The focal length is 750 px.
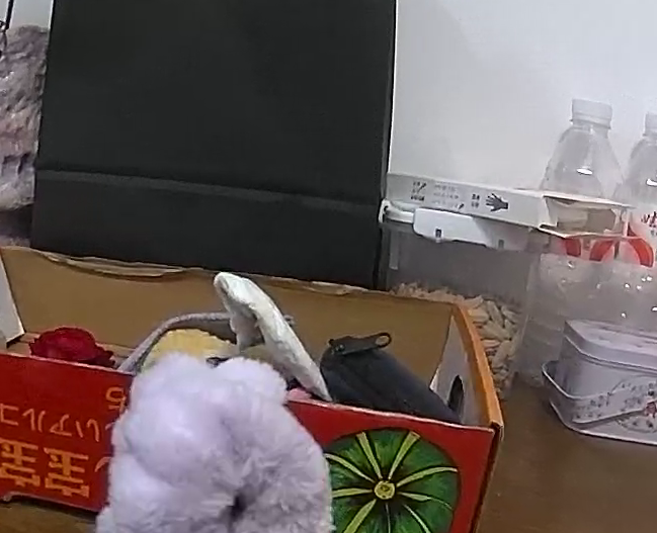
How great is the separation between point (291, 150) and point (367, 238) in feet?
0.250

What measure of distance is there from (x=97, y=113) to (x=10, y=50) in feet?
0.288

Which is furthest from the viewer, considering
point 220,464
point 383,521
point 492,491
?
point 492,491

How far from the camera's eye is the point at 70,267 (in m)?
0.497

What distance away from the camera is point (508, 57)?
580 mm

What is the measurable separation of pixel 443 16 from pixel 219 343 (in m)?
0.361

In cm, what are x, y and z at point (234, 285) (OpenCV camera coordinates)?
(-3.7, 0.7, 29.3)

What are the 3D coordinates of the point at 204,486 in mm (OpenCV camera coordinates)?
(-18, 32, 105)

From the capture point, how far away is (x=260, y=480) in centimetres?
11.0

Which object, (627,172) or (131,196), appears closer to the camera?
(131,196)

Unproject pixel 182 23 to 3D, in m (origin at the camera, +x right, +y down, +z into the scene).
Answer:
(-0.094, -0.171, 0.498)

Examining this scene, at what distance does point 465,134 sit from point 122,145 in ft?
0.871

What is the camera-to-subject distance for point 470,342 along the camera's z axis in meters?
0.381

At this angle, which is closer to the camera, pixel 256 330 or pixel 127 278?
pixel 256 330

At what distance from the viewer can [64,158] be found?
1.712 feet

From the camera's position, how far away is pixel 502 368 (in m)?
0.513

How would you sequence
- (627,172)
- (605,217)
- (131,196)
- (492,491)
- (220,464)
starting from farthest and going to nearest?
(627,172) → (131,196) → (605,217) → (492,491) → (220,464)

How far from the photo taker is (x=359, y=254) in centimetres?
49.4

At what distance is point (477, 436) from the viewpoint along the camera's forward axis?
0.256m

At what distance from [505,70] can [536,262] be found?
0.177m

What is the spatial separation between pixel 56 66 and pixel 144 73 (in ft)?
0.231

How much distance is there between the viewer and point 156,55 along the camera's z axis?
1.649 ft
